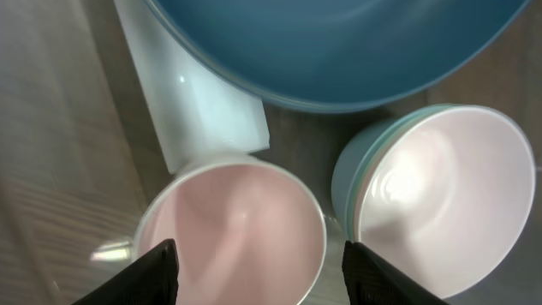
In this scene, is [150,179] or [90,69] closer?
[90,69]

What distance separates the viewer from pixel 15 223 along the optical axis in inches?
6.75

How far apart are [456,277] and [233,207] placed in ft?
0.543

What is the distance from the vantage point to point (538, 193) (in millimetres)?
281

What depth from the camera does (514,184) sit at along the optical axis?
0.183 meters

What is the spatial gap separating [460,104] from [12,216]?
33.8cm

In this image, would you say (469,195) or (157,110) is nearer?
(157,110)

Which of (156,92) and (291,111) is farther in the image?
(291,111)

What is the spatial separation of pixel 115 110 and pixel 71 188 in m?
0.058

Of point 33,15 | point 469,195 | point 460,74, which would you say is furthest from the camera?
point 460,74

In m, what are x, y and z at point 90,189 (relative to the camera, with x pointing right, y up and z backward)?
(-0.117, -0.024, -0.178)

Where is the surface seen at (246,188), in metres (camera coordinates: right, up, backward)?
(-0.016, -0.023, -0.180)

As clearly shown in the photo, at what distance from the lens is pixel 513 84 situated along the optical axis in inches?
9.61

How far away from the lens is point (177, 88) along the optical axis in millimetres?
178

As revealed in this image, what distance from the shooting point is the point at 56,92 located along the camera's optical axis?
6.38 inches

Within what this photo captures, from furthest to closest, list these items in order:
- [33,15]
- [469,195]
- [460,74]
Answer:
[460,74] → [469,195] → [33,15]

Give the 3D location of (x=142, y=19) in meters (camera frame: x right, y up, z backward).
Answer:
(-0.077, 0.080, -0.164)

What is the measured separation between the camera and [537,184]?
278mm

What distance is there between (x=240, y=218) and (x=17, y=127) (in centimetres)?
14.4

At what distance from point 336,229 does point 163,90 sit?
0.170 m

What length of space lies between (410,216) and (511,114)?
138 mm

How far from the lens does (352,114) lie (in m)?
0.211

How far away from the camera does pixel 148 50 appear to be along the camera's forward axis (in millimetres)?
169
